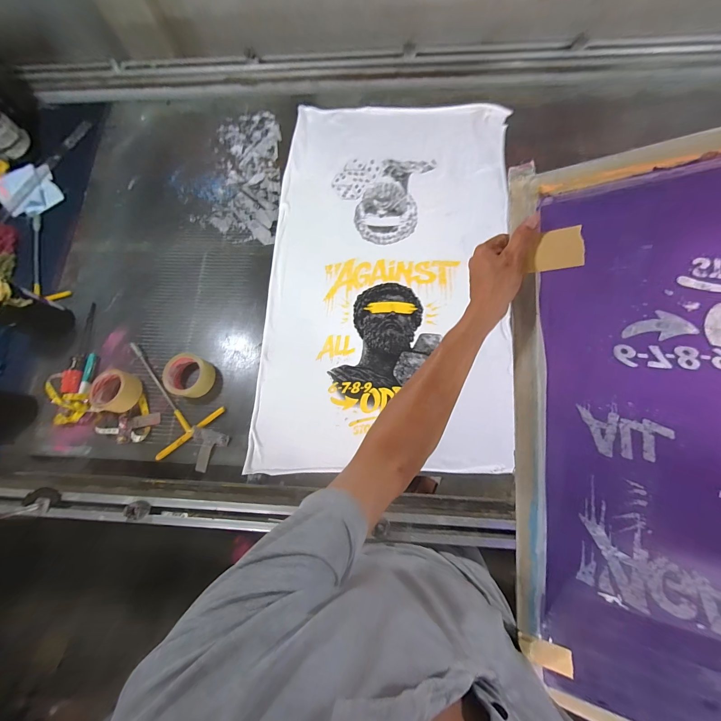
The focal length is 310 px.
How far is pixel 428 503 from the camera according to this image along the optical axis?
2.122ft

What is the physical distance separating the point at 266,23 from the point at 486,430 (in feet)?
5.443

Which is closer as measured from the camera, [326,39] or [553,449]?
[553,449]

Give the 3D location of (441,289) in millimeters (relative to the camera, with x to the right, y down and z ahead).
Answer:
(197, -173, 746)

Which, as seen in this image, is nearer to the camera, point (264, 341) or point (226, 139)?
point (264, 341)

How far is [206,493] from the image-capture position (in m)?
0.635

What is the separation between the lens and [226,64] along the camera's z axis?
92.5 centimetres

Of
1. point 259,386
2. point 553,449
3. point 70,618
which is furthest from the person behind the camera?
point 70,618

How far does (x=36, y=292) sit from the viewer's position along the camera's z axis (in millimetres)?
748

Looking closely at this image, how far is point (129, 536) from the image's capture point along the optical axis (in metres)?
1.227

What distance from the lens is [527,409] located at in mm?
423

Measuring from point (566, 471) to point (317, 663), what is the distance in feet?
1.221

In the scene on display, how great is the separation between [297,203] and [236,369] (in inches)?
18.48

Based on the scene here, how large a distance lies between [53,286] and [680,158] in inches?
47.28

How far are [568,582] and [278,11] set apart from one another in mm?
1880

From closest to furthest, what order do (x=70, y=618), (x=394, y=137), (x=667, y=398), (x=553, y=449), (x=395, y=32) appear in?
(x=667, y=398), (x=553, y=449), (x=394, y=137), (x=70, y=618), (x=395, y=32)

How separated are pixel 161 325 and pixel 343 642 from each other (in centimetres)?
76.3

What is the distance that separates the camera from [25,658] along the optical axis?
3.356 feet

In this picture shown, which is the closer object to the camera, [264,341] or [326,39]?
[264,341]

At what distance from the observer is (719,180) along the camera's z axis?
11.85 inches

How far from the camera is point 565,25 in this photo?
1208mm

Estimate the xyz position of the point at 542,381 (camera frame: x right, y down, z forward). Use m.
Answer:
(0.243, 0.029, 0.410)

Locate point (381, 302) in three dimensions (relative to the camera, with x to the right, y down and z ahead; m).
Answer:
(0.050, -0.138, 0.739)
